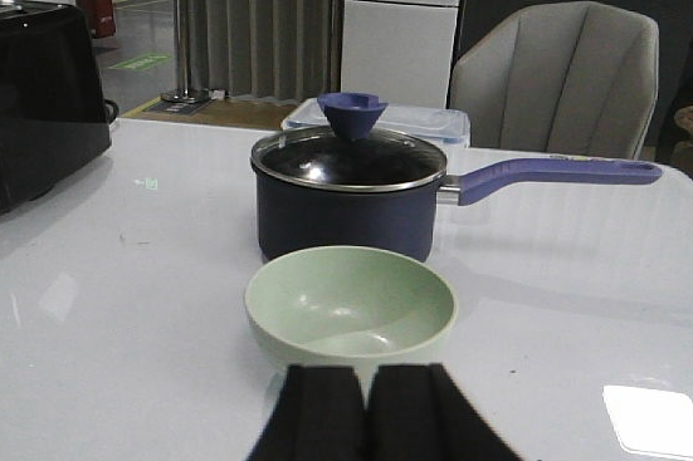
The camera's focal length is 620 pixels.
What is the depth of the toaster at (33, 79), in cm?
66.7
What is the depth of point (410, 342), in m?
0.42
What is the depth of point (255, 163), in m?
0.52
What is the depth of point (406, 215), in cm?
50.3
